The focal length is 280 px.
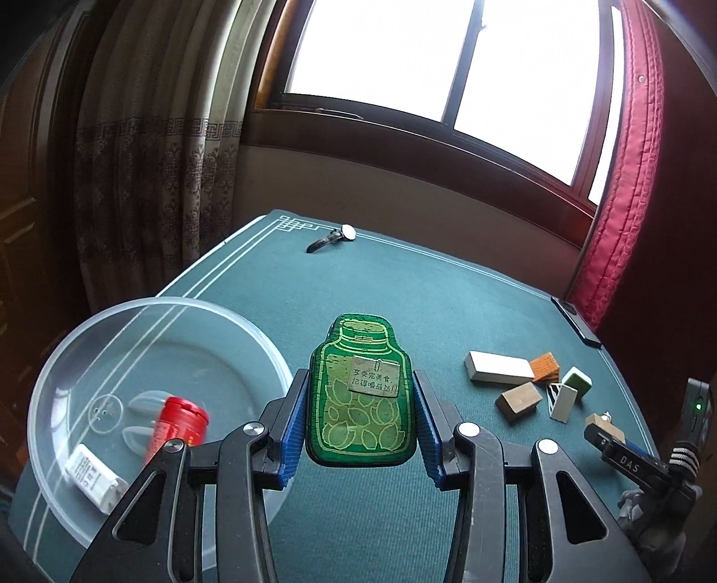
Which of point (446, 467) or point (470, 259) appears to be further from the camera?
point (470, 259)

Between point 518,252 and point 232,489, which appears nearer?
point 232,489

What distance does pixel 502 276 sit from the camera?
0.558m

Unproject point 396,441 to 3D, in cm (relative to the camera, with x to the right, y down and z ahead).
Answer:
(1.4, 5.1, 9.2)

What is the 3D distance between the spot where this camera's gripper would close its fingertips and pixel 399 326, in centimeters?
19.5

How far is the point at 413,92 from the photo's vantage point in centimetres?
61.6

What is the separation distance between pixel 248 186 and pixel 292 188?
145 millimetres

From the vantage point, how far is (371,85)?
0.621 metres

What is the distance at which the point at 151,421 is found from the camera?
0.149 metres

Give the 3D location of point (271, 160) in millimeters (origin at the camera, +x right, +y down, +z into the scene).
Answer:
(-245, -403, 676)

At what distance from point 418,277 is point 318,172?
1.453ft

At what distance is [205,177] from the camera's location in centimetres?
61.9

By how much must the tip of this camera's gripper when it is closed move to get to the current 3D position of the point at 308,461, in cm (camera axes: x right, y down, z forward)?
(-3.5, 7.6, 3.9)

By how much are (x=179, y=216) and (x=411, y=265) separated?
66.3 cm

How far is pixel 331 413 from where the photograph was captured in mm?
94

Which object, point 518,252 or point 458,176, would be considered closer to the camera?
point 458,176

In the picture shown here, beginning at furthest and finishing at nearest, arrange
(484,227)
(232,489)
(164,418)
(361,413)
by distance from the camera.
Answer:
(484,227) → (164,418) → (361,413) → (232,489)

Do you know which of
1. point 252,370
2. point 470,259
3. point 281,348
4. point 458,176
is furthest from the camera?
point 470,259

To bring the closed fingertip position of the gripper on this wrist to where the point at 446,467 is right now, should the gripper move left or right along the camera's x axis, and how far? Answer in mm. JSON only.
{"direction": "right", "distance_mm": 25}

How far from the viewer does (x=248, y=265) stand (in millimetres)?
357

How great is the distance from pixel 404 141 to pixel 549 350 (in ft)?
1.890

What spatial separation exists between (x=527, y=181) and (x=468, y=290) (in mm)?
437

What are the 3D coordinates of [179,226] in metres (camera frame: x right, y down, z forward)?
(-0.523, -0.226, 0.662)

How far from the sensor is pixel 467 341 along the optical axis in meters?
0.327

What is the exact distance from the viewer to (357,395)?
100 mm

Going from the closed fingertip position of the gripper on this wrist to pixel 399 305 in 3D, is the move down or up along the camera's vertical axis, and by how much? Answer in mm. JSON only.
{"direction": "up", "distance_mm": 32}

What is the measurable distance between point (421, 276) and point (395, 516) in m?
0.365
